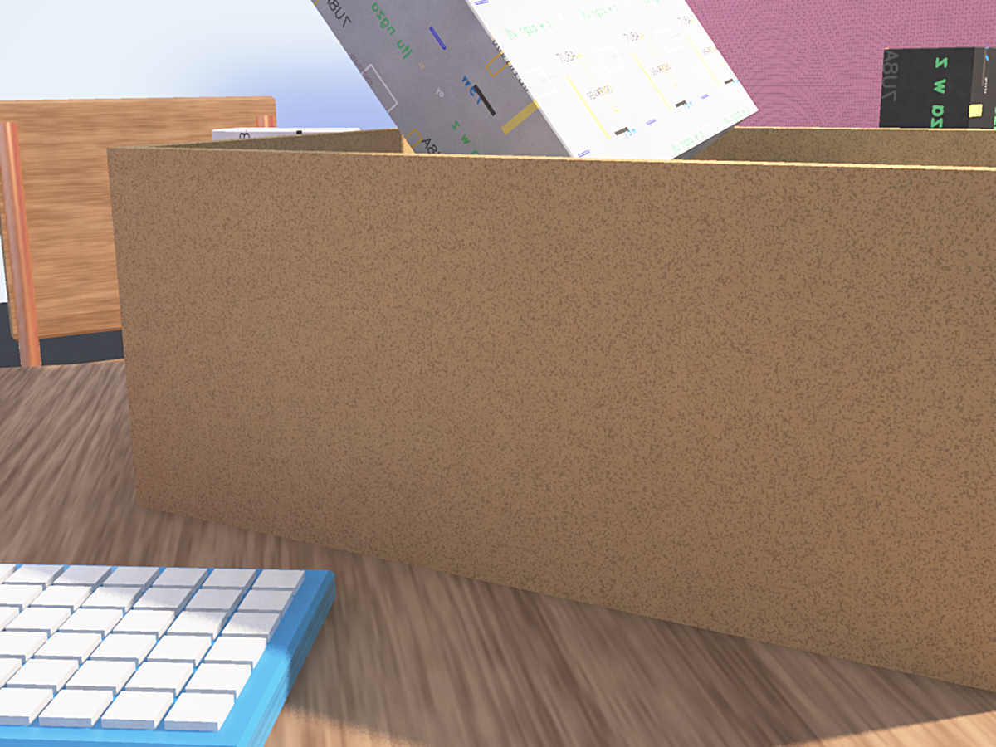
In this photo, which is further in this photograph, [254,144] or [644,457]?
[254,144]

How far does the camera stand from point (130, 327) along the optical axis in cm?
55.2

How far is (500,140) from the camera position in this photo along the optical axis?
0.480 m

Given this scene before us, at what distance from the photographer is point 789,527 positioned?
0.417 m

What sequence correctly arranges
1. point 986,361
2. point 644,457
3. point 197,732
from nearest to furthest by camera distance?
point 197,732, point 986,361, point 644,457

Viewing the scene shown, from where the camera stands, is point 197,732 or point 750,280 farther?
point 750,280

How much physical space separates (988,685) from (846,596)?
5.3 cm

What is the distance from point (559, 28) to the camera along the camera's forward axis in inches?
20.14

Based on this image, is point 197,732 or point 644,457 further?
point 644,457

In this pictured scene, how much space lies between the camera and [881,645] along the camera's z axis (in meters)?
0.410

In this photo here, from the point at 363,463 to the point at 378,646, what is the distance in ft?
0.312

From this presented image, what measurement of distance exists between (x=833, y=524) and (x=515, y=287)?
0.470 feet

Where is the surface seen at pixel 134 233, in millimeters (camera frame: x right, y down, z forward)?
(-164, -63, 538)

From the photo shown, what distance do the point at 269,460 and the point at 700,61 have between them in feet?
0.972

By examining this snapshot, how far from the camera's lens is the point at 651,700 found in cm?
39.2

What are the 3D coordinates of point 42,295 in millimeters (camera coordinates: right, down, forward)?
(-664, -114, 1740)

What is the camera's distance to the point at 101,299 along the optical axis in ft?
5.859

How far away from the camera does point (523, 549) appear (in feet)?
1.551

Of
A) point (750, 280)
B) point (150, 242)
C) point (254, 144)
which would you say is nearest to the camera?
point (750, 280)

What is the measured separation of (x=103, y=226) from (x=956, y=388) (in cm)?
158.3

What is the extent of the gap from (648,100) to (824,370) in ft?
0.633

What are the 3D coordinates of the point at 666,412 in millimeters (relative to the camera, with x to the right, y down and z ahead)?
(61, 14, 430)

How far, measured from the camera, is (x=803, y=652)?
1.390 feet
